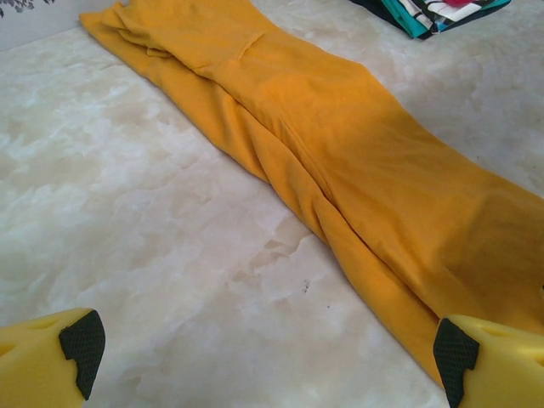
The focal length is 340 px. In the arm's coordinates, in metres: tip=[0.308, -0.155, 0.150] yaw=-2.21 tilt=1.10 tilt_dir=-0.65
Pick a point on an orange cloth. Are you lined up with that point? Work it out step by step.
Orange cloth: pixel (341, 144)
Where the gripper would land if lowered straight down: (263, 398)
Offset right in the picture ≈ 0.070 m
Offset up in the picture ≈ 0.206 m
Picture right, in the arm's axes = (cos(yaw), sin(yaw)) = (cos(-2.21), sin(-2.21)) = (-0.597, -0.803)
Picture up, in the arm's axes = (-sin(yaw), cos(yaw)) = (0.803, -0.597)
Move = offset right × picture right + offset up × picture up = 0.070 × (-0.597, -0.803) + 0.206 × (0.803, -0.597) = (0.124, -0.179) m
New position = tip + move = (0.308, -0.155) + (0.124, -0.179) = (0.432, -0.334) m
Length of the move = √(0.124² + (-0.179)²) = 0.218 m
Lined up (within 0.02 m)? 0.218 ≥ 0.02, so no
